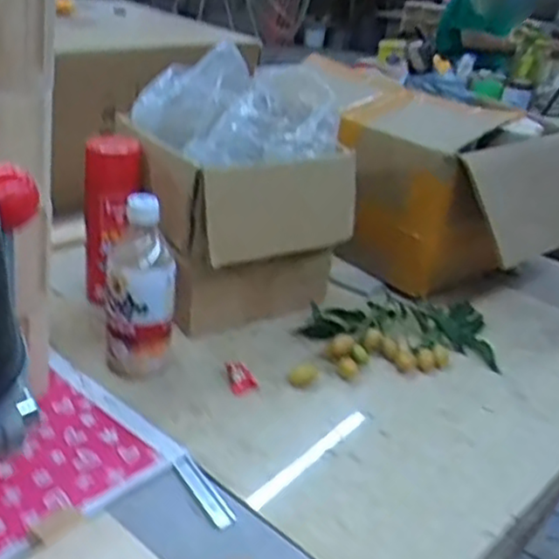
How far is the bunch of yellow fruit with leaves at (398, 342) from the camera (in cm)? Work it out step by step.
Edges: (294, 333), (484, 324)
Actual size: about 22.0 cm
Apparent size = sqrt((484 - 294)^2 + (333 - 324)^2) = 190 px
Focal length: about 700 px
Distance = focal length * actual size / apparent size = 700 * 22.0 / 190 = 81.1 cm
